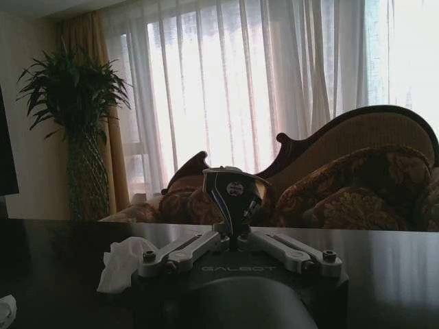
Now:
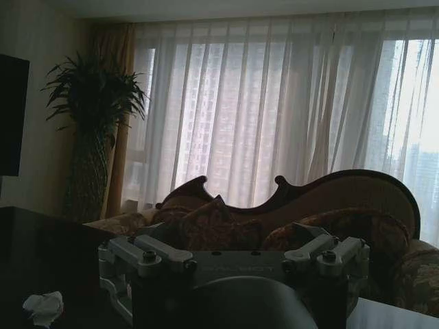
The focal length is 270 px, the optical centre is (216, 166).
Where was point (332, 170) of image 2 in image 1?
[335, 114]
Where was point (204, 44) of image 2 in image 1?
[174, 17]
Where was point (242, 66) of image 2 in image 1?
[219, 29]
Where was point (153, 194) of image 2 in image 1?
[158, 182]
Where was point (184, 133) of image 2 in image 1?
[176, 113]
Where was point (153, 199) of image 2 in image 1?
[160, 187]
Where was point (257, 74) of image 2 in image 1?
[237, 33]
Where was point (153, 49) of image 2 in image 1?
[124, 34]
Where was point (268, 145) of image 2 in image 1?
[263, 106]
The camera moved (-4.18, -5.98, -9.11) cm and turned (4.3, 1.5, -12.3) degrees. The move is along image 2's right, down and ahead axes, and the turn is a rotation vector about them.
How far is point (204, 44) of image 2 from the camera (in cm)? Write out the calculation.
In image 1: (174, 17)
Lens distortion: small
Without the rotation = (174, 17) rotated by (-4.3, -1.5, 12.3) degrees = (198, 36)
Disparity in y = 36 - 44 = -8 px, too small to triangulate
Estimated depth: about 258.7 cm
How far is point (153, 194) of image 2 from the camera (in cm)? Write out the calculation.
In image 1: (158, 182)
Lens distortion: small
Without the rotation = (158, 182) rotated by (-4.3, -1.5, 12.3) degrees = (146, 189)
Disparity in x = 146 - 153 = -7 px, too small to triangulate
Estimated depth: about 275.0 cm
